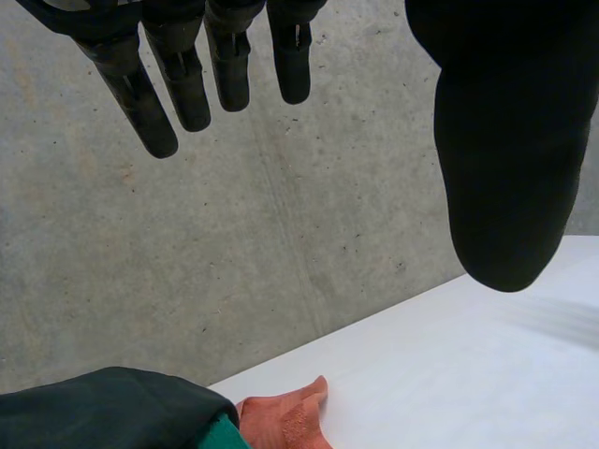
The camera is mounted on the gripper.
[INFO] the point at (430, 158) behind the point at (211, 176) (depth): 14 cm
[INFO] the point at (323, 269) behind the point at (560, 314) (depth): 21 cm
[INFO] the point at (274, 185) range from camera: 71 cm
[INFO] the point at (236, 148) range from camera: 68 cm
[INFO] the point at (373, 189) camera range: 77 cm
